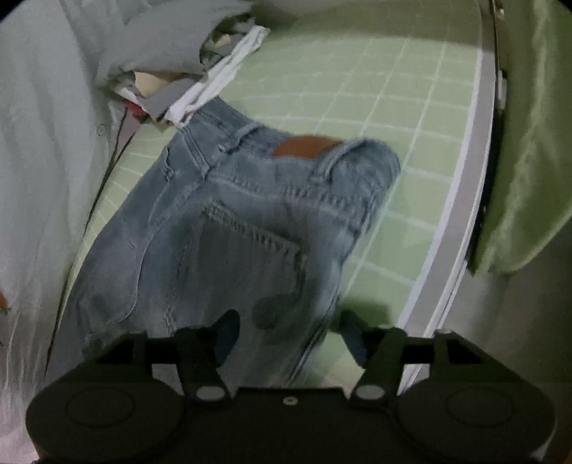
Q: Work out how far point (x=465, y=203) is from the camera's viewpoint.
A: 15.3 cm
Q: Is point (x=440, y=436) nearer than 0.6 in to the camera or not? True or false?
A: false
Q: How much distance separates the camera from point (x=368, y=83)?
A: 24.4 cm
